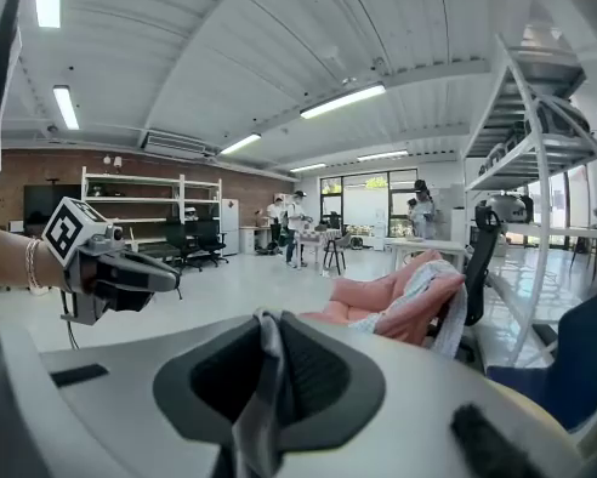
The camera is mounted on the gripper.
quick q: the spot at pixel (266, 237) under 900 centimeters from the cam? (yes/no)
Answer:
yes
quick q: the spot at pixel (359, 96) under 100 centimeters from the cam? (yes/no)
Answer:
no
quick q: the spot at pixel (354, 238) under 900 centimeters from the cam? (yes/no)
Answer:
yes
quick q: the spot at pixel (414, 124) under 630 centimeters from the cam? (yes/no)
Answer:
yes
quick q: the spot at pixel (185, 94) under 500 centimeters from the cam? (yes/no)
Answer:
yes
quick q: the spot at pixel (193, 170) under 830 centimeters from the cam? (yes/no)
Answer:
yes
